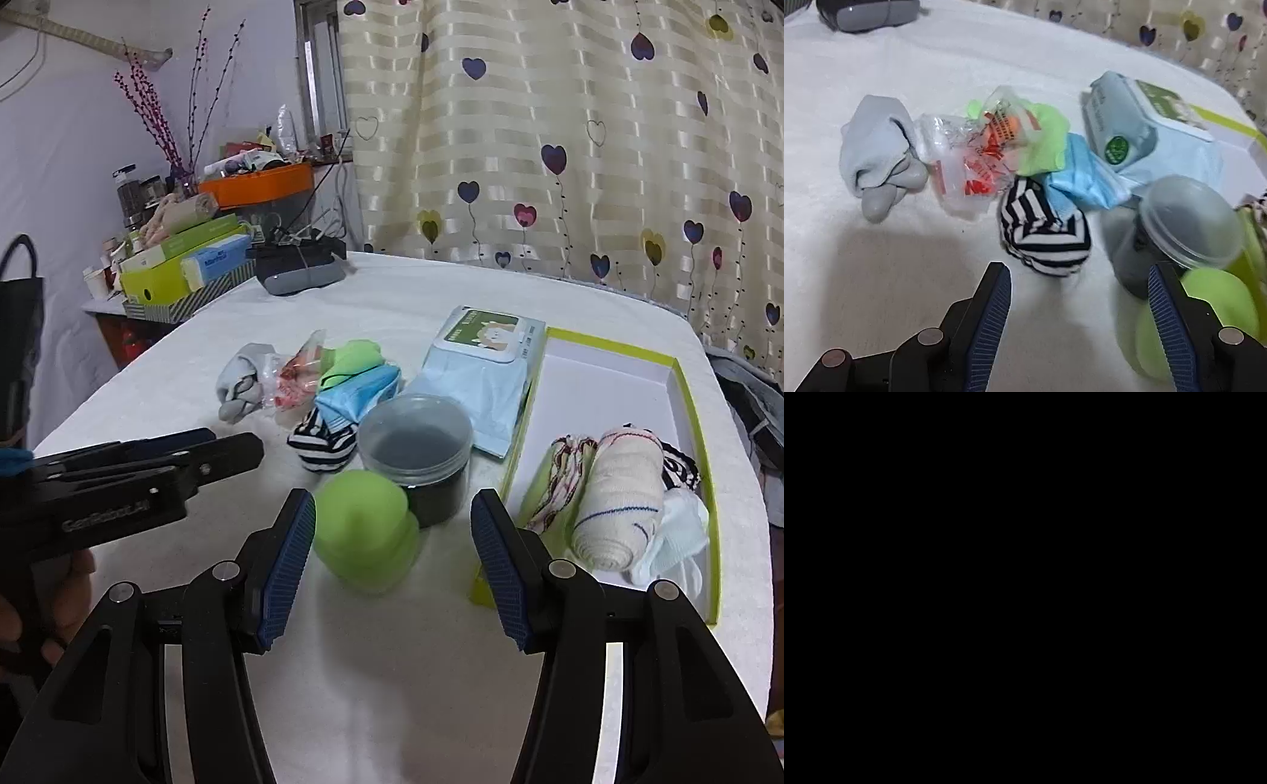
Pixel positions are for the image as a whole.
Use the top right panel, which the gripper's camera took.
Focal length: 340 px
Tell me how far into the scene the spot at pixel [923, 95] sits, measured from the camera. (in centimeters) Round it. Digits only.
30
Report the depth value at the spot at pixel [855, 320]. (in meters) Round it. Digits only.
0.16
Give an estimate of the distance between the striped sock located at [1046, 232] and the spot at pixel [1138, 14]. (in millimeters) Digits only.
649
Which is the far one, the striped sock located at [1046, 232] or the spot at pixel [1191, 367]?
striped sock located at [1046, 232]
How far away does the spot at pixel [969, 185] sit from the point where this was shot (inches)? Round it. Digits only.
8
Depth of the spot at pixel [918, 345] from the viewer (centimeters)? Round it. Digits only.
8
